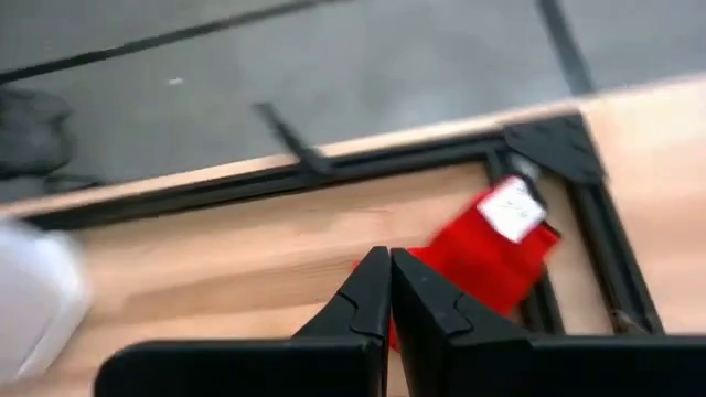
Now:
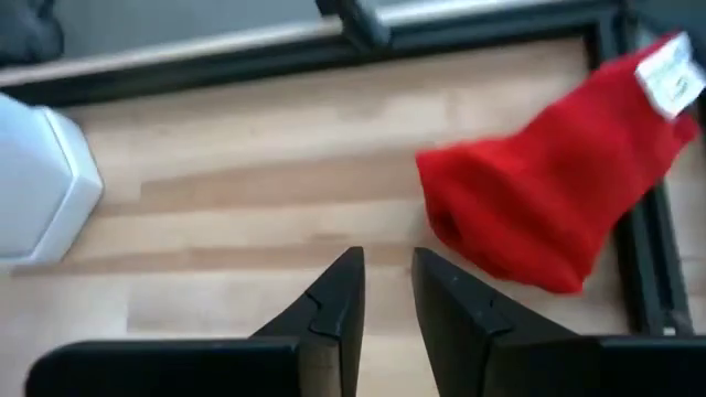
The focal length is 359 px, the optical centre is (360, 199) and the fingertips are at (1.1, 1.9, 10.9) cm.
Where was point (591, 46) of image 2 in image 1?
[488, 169]
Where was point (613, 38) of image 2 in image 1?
[501, 164]
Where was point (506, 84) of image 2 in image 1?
[425, 201]
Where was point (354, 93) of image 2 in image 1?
[306, 212]
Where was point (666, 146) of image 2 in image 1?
[531, 252]
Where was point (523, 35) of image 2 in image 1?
[431, 164]
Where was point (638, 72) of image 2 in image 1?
[484, 210]
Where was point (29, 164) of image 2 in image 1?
[27, 288]
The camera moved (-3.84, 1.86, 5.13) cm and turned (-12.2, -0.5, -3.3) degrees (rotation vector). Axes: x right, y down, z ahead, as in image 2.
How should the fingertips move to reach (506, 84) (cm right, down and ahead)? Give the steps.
Match in image 1: (425, 201)
Lens distortion: small
Without the rotation = (425, 201) rotated by (12.2, 0.5, 3.3) degrees = (432, 127)
Disparity in x = 432 − 506 = -74 px
Pixels from centre = 432 − 360 = 72 px
Depth = (focal length × move right − pixels from centre × move ahead) ÷ disparity = (359 × (-3.84) − 72 × 5.13) ÷ (-74) = (-1378.56 − 369.36) ÷ (-74) = -1747.92 ÷ (-74) = 23.6 cm
Right of the camera = (x − centre x) × depth ÷ focal length = (506 − 360) × 23.6 ÷ 359 = 9.6 cm
Down from the camera = (y − centre y) × depth ÷ focal length = (84 − 199) × 23.6 ÷ 359 = -7.6 cm
From the fingertips = (right, down, depth) − fingertips = (9.6, -7.6, 23.6) − (1.1, 1.9, 10.9) = (8.5, -9.5, 12.7) cm
Between the fingers? no
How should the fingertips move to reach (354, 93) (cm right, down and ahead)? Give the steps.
Match in image 1: (306, 212)
Lens distortion: small
Without the rotation = (306, 212) rotated by (12.2, 0.5, 3.3) degrees = (310, 132)
Disparity in x = 310 − 354 = -44 px
Pixels from centre = 310 − 360 = -50 px
Depth = (focal length × move right − pixels from centre × move ahead) ÷ disparity = (359 × (-3.84) − (-50) × 5.13) ÷ (-44) = (-1378.56 − (-256.5)) ÷ (-44) = -1122.06 ÷ (-44) = 25.5 cm
Right of the camera = (x − centre x) × depth ÷ focal length = (354 − 360) × 25.5 ÷ 359 = -0.4 cm
Down from the camera = (y − centre y) × depth ÷ focal length = (93 − 199) × 25.5 ÷ 359 = -7.5 cm
From the fingertips = (right, down, depth) − fingertips = (-0.4, -7.5, 25.5) − (1.1, 1.9, 10.9) = (-1.5, -9.4, 14.6) cm
Between the fingers? no
